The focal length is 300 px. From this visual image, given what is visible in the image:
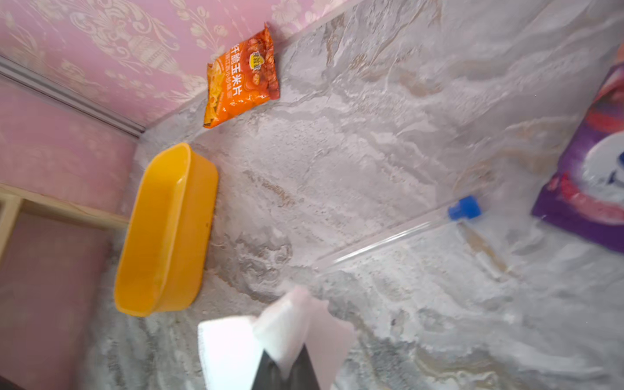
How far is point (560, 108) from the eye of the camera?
235 millimetres

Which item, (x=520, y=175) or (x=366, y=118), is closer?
(x=520, y=175)

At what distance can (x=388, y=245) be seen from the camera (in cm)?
27.8

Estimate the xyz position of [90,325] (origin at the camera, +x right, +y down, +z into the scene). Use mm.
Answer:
(-507, 277, 624)

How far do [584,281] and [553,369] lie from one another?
0.175ft

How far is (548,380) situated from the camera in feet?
0.65

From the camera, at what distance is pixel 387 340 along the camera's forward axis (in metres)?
0.26

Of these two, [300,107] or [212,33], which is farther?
[212,33]

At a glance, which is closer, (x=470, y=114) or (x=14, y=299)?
(x=470, y=114)

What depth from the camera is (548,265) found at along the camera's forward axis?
212 mm

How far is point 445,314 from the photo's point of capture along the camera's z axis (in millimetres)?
237

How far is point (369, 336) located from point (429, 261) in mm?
79

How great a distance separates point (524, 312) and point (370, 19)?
0.33 m

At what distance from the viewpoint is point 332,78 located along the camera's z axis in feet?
1.27

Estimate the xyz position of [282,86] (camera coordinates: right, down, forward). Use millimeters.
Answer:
(-47, -153, 445)

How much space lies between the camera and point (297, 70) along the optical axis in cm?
43.6

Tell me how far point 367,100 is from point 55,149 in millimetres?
762
